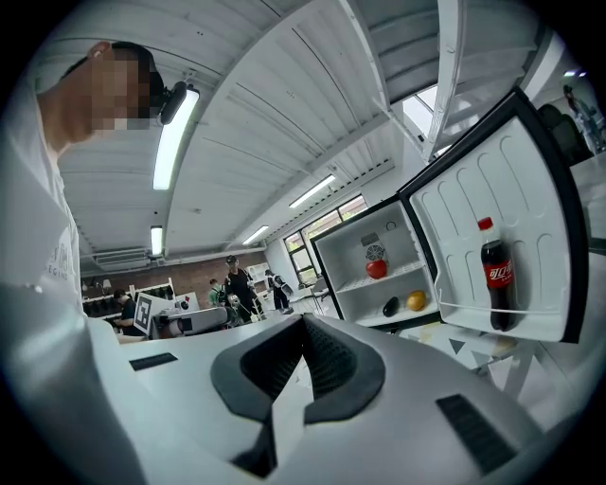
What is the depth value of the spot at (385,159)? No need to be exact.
3.19 metres.

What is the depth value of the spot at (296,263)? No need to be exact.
4.48 metres.

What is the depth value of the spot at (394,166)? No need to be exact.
3.19 metres.

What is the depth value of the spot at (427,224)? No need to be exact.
0.32 metres.

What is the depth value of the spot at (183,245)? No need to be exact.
3.23 metres.

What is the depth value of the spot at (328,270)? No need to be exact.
0.60 metres.

